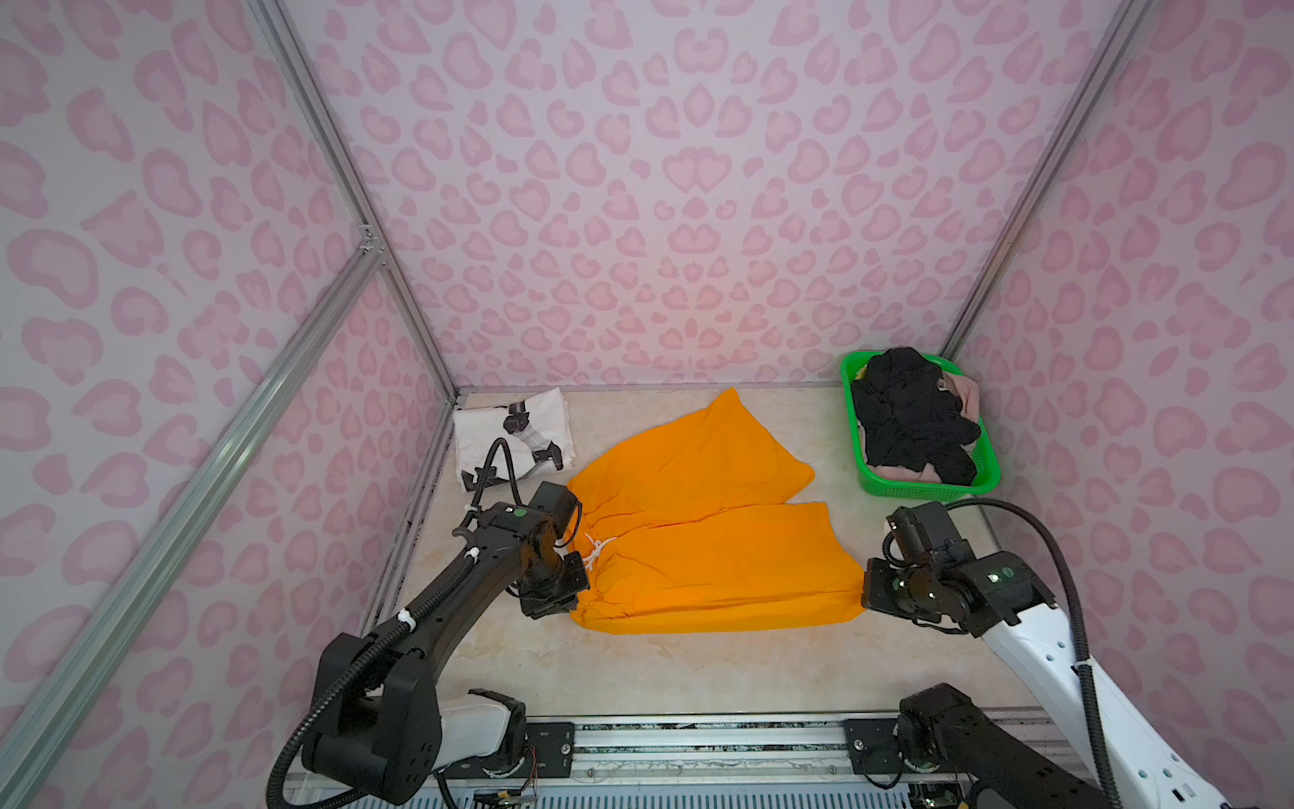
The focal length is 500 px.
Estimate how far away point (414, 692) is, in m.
0.40
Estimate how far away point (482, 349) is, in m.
1.18
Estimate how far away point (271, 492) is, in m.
0.73
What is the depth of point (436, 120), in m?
0.82
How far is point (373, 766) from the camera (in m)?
0.41
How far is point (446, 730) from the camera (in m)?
0.51
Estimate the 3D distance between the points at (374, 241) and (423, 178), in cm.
14.8
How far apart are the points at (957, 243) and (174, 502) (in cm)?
127.8
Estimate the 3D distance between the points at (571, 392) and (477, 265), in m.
0.35
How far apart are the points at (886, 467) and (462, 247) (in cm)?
95.1
